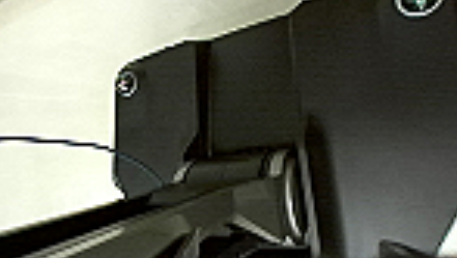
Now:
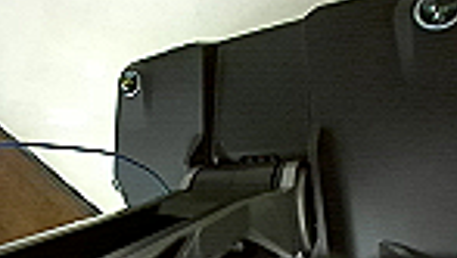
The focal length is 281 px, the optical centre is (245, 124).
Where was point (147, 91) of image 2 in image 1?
[143, 91]
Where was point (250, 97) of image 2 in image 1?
[242, 92]
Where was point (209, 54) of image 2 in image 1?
[202, 51]
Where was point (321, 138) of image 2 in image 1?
[309, 127]
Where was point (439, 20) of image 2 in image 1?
[420, 6]
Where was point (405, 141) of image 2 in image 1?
[391, 126]
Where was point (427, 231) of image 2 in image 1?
[415, 214]
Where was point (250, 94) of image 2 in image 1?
[242, 89]
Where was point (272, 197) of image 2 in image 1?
[258, 182]
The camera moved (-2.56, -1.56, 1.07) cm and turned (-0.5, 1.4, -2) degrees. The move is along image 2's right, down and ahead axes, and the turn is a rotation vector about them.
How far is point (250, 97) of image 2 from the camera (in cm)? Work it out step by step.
Match in image 1: (242, 92)
Lens distortion: small
With the camera's turn undone = (242, 92) rotated by (0.5, -1.4, 2) degrees = (236, 89)
Parallax in x = 236 − 250 = -14 px
Pixels from centre = 236 − 245 = -9 px
Depth = (focal length × move right − pixels from centre × move ahead) / parallax = (281 × (-2.56) − (-9) × 1.07) / (-14) = (-719.36 − (-9.63)) / (-14) = -709.73 / (-14) = 50.7 cm
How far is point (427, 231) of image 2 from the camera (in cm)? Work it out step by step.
Match in image 1: (415, 214)
Lens distortion: small
With the camera's turn undone = (415, 214) rotated by (0.5, -1.4, 2) degrees = (402, 216)
Parallax in x = 402 − 427 = -25 px
Pixels from centre = 402 − 245 = 157 px
Depth = (focal length × move right − pixels from centre × move ahead) / parallax = (281 × (-2.56) − 157 × 1.07) / (-25) = (-719.36 − 167.99) / (-25) = -887.35 / (-25) = 35.5 cm
